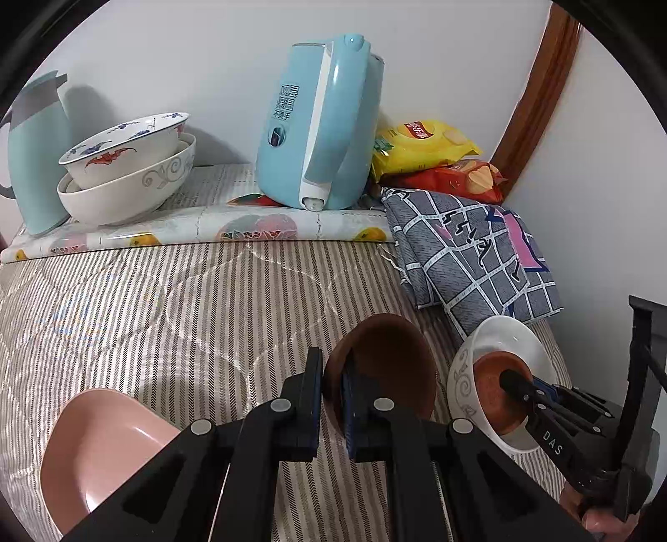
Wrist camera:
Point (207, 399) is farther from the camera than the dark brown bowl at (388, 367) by 34 mm.
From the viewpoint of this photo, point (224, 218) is 233 mm away.
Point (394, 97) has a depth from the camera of 324 mm.
